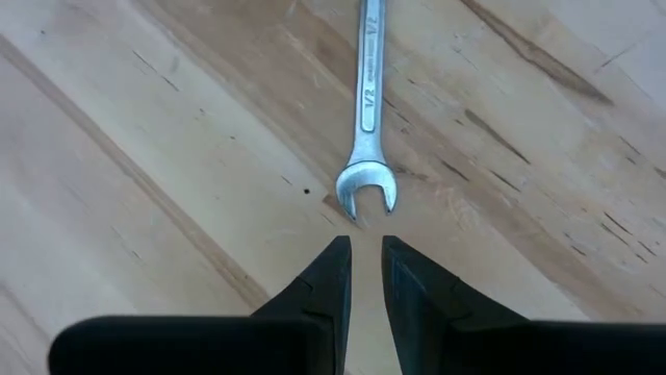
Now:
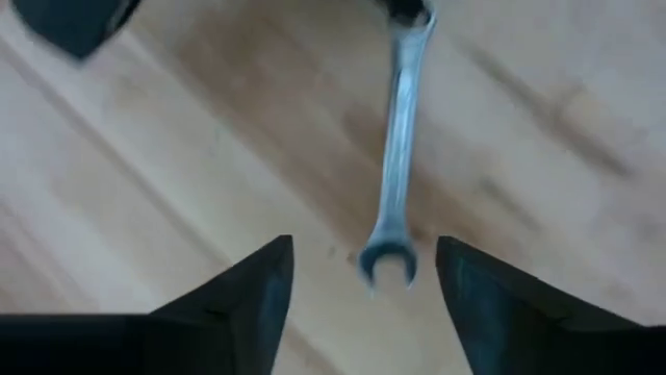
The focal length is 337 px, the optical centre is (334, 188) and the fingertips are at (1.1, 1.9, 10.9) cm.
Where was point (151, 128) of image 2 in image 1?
[94, 57]
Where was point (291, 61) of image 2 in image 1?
out of view
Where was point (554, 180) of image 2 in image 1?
[534, 110]
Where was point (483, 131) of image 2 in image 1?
[458, 59]
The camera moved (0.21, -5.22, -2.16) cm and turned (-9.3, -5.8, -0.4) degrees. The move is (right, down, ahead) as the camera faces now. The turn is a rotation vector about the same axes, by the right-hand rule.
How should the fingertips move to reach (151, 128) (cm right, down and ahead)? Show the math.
Same point in image 1: (94, 57)
Lens distortion: small
With the camera's turn undone = (94, 57) rotated by (9.3, 5.8, 0.4) degrees = (127, -1)
Disparity in y = -1 - 128 = -129 px
Pixels from centre = -1 - 188 = -189 px
Depth = (focal length * move down - pixels from centre * move ahead) / disparity = (337 * (-5.22) - (-189) * (-2.16)) / (-129) = (-1759.14 - 408.24) / (-129) = -2167.38 / (-129) = 16.8 cm
Right of the camera = (x - centre x) * depth / focal length = (151 - 334) * 16.8 / 337 = -9.1 cm
Down from the camera = (y - centre y) * depth / focal length = (128 - 188) * 16.8 / 337 = -3.0 cm
Offset = (right, down, depth) - fingertips = (-9.1, -3.0, 16.8) - (1.1, 1.9, 10.9) = (-10.2, -4.9, 5.9) cm
Would the fingertips close on that exact spot? no
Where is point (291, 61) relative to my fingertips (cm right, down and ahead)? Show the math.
Same point in image 1: out of view, so can't triangulate
Depth by eye: about 15.4 cm
Right of the camera = (x - centre x) * depth / focal length = (291 - 334) * 15.4 / 337 = -2.0 cm
Down from the camera = (y - centre y) * depth / focal length = (61 - 188) * 15.4 / 337 = -5.8 cm
Offset = (right, down, depth) - fingertips = (-2.0, -5.8, 15.4) - (1.1, 1.9, 10.9) = (-3.1, -7.7, 4.5) cm
Would the fingertips close on that exact spot? no
